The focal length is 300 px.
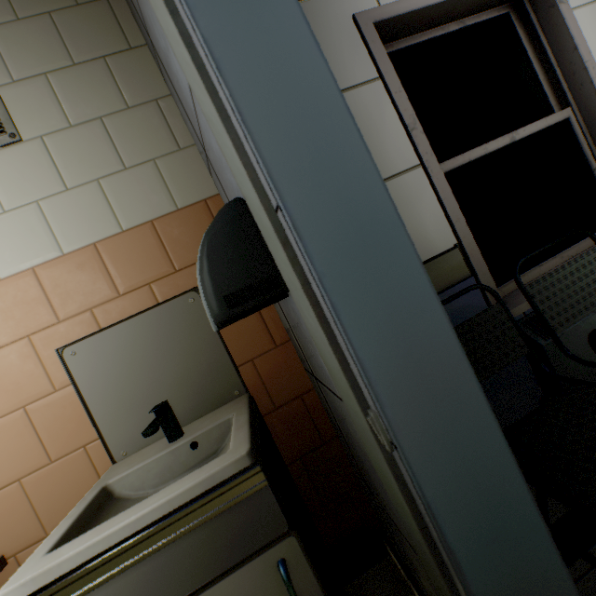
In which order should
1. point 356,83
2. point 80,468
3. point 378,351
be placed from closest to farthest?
point 378,351 → point 80,468 → point 356,83

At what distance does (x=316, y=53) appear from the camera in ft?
1.83

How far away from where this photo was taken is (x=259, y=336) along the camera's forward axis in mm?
1365

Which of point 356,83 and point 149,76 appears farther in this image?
point 356,83

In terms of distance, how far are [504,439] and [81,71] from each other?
6.51 ft

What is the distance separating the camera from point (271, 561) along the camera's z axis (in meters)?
0.77

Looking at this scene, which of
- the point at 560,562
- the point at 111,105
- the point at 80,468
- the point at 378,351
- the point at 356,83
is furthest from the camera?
the point at 356,83

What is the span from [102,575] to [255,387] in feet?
2.51

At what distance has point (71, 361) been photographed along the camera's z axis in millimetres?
1213

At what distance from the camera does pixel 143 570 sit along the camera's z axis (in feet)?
2.31

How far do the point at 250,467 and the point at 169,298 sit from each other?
0.85m

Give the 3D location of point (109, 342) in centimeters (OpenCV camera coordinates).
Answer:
(-79, 18, 124)

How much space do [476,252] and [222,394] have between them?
1454 millimetres

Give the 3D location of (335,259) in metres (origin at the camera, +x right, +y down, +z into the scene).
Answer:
(0.07, -0.07, 0.54)

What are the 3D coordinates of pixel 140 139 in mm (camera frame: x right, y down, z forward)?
(-704, -708, 1329)

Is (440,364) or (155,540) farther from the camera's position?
(155,540)

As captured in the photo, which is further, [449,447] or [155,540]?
[155,540]

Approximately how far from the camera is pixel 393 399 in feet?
1.78

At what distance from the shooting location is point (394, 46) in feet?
5.80

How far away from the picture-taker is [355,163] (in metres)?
0.56

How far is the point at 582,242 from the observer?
185 centimetres

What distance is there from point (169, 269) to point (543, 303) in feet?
5.64

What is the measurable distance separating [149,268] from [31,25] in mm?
1155
